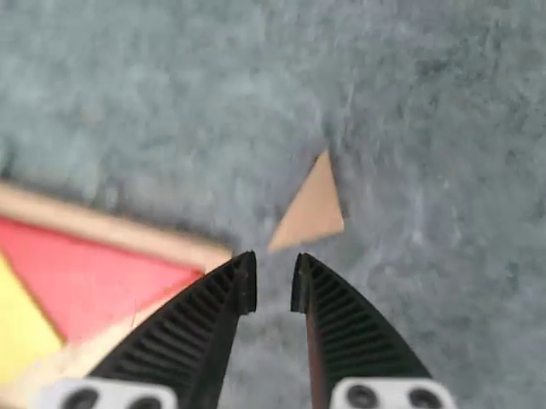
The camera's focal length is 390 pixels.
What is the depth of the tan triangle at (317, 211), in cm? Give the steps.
Physical span ≈ 2.5 cm
Edges: (294, 198), (343, 227)
Span in the image = √((343 − 294)² + (227 − 198)²) = 57 px
Distance from the camera = focal length × physical span ÷ span in the image = 390 × 2.5 ÷ 57 = 17.1 cm
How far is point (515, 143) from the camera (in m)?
0.165
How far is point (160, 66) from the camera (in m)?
0.163
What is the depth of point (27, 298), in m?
0.173
